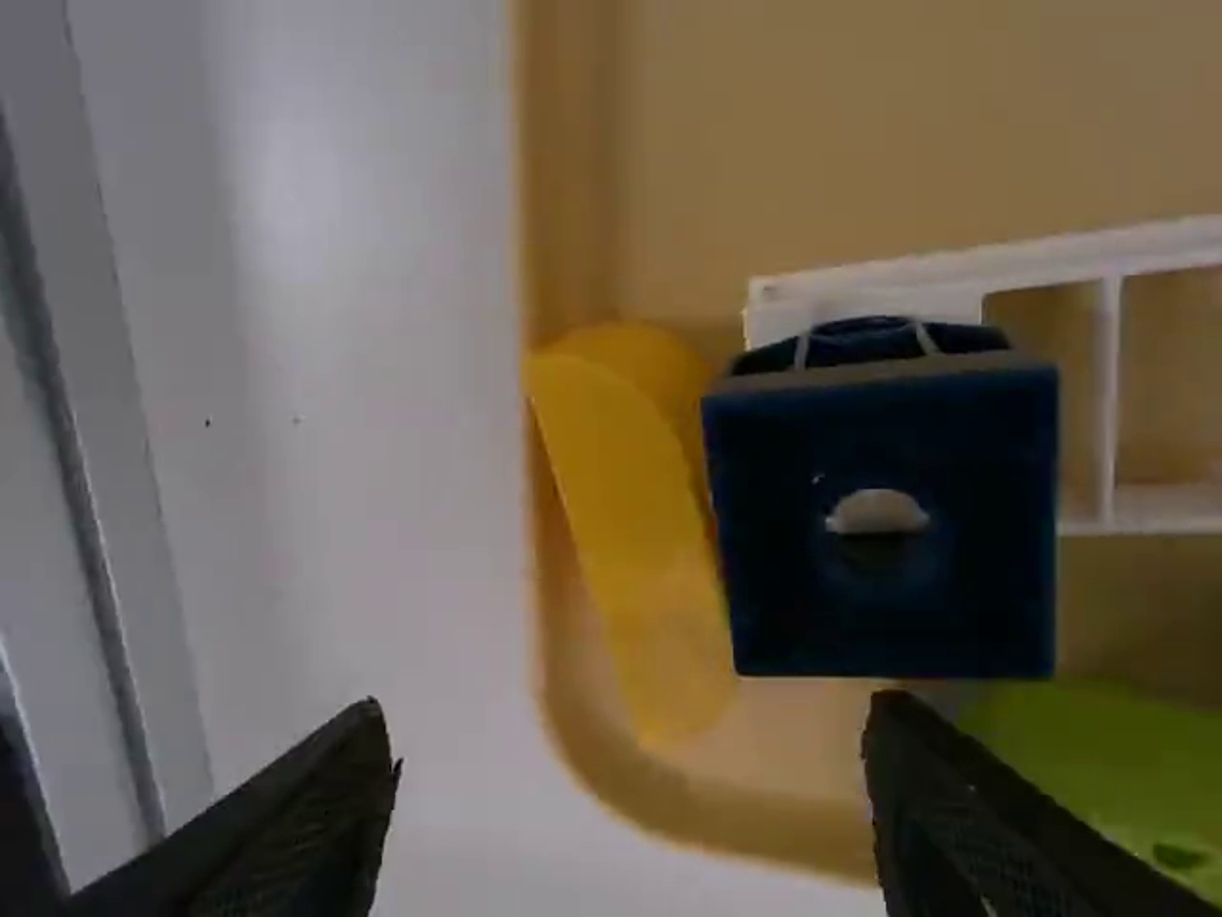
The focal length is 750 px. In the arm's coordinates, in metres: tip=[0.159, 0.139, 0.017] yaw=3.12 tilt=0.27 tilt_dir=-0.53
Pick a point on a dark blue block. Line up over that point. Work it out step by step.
Dark blue block: at (888, 526)
Going straight down, the gripper lands at: (676, 609)
Gap right in the image ≈ 0.030 m
Gap up in the image ≈ 0.025 m
Image right, in the arm's axes = (cos(yaw), sin(yaw)) = (cos(3.12), sin(3.12)) = (-1.000, 0.022)
Image up, in the arm's axes = (-sin(yaw), cos(yaw)) = (-0.022, -1.000)
Move = gap right · image right + gap up · image up = 0.030 · (-1.000, 0.022) + 0.025 · (-0.022, -1.000) = (-0.031, -0.024) m
New position = tip + move = (0.159, 0.139) + (-0.031, -0.024) = (0.128, 0.115) m
Distance to move = √((-0.031)² + (-0.024)²) = 0.039 m
Lined up already (within 0.02 m)? 0.039 ≥ 0.02, so no
